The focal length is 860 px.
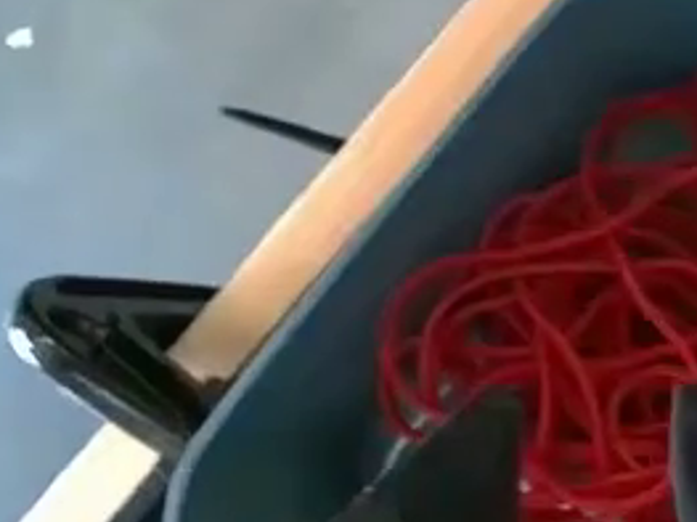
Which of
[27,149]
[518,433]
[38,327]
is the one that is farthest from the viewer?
[27,149]

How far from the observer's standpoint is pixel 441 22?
1.155m

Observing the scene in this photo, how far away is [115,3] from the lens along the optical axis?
1.399 metres

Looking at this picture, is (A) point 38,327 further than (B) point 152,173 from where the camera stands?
No

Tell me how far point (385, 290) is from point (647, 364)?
0.052 meters

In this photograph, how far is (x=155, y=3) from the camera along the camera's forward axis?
1.366m

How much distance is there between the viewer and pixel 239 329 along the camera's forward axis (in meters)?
0.225

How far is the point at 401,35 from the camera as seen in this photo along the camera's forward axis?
3.869ft

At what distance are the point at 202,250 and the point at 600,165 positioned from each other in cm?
115.7

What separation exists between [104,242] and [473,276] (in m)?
1.263

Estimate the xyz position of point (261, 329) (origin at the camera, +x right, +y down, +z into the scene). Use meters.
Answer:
(-0.020, 0.017, 0.222)

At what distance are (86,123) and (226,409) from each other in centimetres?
131.8

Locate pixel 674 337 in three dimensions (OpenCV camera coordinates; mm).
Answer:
(60, 14, 151)

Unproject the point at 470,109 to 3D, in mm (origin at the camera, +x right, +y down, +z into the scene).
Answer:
(21, -26, 145)

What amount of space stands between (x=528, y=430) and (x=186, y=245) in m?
1.179

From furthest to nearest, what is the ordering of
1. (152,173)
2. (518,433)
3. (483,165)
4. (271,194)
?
(152,173) > (271,194) > (483,165) > (518,433)

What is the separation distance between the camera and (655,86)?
161 millimetres

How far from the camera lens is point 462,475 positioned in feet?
0.250

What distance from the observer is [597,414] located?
15.4cm

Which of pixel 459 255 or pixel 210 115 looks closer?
pixel 459 255

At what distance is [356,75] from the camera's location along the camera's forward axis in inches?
47.48

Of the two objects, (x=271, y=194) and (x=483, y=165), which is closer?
(x=483, y=165)

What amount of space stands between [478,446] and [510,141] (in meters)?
0.085
